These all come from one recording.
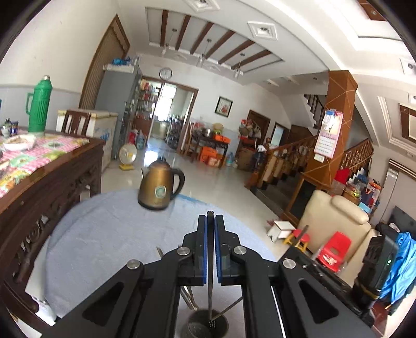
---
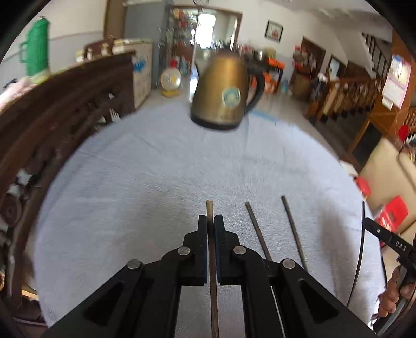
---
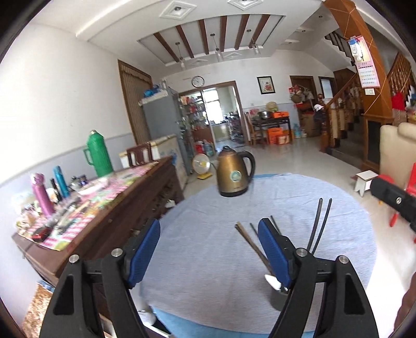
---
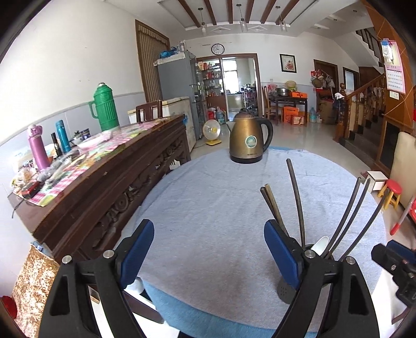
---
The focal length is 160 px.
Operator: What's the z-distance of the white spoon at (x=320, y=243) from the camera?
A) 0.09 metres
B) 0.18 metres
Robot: B)
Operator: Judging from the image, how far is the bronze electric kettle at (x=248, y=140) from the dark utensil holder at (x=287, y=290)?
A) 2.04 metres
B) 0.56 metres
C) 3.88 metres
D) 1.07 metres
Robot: B)
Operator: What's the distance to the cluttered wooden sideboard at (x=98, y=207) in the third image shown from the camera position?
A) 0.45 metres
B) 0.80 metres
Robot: A)
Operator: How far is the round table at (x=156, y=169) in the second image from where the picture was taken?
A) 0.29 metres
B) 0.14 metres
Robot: A)
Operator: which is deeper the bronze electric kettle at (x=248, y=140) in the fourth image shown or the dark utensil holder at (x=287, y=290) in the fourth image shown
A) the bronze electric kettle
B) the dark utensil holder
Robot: A)
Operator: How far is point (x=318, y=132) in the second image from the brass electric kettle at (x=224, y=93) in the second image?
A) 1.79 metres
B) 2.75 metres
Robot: B)
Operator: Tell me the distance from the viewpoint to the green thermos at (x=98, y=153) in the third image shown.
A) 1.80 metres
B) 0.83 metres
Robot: B)
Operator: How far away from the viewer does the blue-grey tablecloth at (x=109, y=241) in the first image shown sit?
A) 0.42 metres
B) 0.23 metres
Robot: A)
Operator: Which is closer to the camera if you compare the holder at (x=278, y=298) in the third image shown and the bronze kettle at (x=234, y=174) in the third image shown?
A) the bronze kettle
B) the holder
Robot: B)
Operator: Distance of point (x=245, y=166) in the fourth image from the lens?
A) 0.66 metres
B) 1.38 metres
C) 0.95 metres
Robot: A)
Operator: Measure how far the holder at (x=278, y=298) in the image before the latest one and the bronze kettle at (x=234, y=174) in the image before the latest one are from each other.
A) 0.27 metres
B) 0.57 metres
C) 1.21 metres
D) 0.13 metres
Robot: B)
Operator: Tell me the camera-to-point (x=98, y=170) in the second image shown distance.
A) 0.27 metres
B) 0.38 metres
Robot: A)
